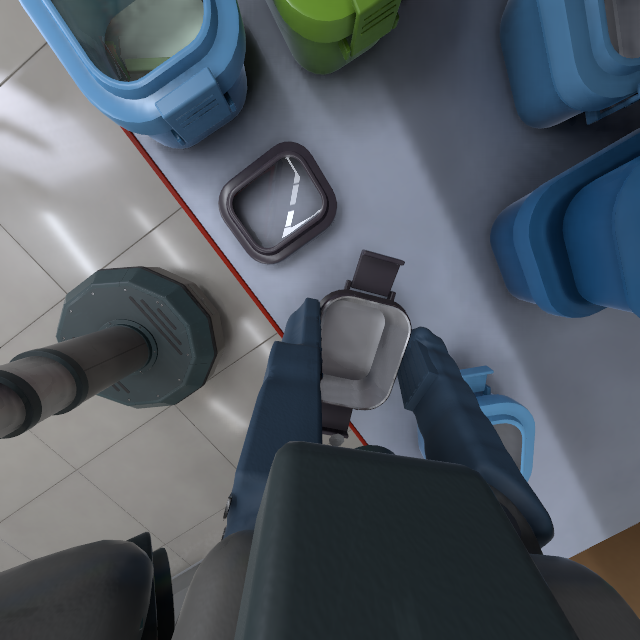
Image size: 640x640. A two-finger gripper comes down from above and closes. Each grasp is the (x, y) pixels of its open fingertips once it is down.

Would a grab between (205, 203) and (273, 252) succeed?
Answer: No

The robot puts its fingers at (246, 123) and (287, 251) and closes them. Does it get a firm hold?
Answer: No

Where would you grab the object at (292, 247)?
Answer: [[232, 242], [328, 173]]

